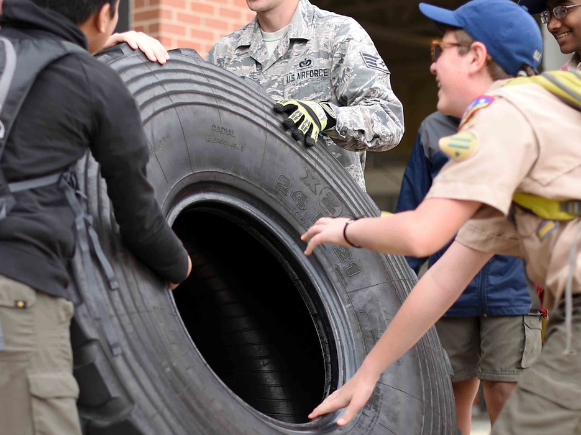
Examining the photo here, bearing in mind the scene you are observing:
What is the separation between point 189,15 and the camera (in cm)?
679

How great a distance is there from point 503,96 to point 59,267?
953 mm

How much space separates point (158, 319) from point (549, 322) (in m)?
0.81

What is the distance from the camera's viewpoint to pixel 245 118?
10.4ft

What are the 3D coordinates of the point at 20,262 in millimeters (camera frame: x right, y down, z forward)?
(-502, 82, 2111)

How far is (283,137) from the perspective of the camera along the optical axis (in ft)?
10.8

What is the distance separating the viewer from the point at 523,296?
4133 mm

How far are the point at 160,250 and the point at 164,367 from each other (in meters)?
0.26

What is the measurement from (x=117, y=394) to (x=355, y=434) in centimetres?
83

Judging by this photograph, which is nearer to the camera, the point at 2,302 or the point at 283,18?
the point at 2,302

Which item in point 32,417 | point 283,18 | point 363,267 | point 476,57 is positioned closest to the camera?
point 32,417

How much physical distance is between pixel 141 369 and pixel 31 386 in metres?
0.27

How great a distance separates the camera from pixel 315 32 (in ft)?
12.7

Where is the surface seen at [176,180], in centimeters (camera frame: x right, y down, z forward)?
(-28, -9, 280)

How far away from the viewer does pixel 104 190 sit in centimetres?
247

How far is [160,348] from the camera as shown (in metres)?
2.35

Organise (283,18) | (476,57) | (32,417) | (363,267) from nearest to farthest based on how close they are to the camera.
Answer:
(32,417) → (476,57) → (363,267) → (283,18)

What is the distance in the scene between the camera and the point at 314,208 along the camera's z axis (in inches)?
130

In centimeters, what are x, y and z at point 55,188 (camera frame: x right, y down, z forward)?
(-46, -6, 223)

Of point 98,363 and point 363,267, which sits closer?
point 98,363

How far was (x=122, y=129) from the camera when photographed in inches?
89.1

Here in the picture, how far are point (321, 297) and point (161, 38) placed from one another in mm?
3772

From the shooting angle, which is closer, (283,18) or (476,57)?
(476,57)
